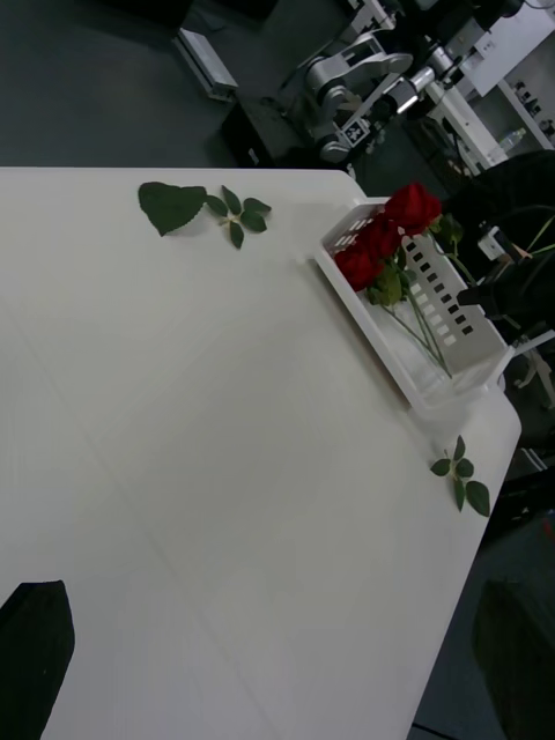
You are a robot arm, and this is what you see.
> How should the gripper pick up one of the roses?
Gently, by the stem
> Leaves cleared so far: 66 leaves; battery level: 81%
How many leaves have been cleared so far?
So far, 66 leaves have been cleared.
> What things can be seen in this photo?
Red roses, white basket, green leaves, white table, robotic equipment
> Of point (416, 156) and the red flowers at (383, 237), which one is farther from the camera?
point (416, 156)
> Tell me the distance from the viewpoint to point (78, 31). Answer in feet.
6.6 ft
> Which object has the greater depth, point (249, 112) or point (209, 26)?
point (209, 26)
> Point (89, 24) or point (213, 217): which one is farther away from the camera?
point (89, 24)
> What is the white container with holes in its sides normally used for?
It is normally used for holding and carrying small items.
